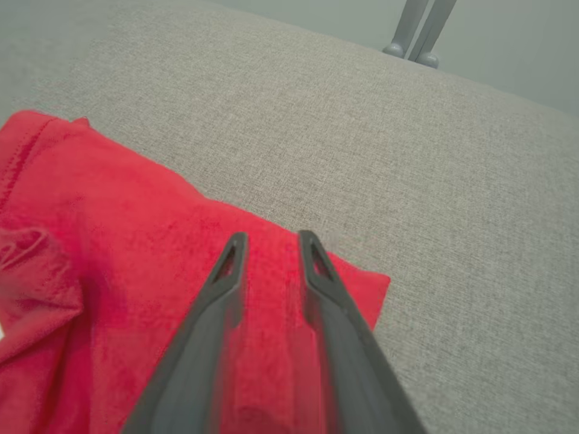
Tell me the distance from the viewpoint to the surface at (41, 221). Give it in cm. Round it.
13 centimeters from the camera.
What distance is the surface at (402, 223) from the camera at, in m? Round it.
Estimated at 0.20 meters.
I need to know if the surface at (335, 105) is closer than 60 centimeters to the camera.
yep
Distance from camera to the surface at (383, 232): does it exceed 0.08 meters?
yep
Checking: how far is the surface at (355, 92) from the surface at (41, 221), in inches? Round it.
Roughly 10 inches in a straight line.
